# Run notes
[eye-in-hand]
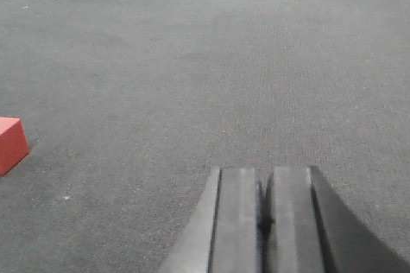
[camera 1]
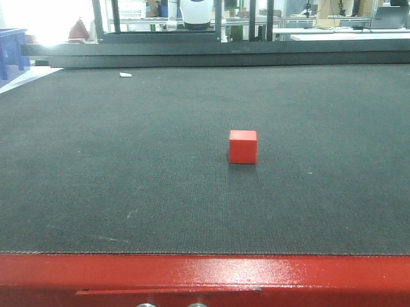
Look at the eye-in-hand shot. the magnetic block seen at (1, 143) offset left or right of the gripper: Left by 21 centimeters
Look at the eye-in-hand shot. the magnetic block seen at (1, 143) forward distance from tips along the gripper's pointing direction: 20 centimeters
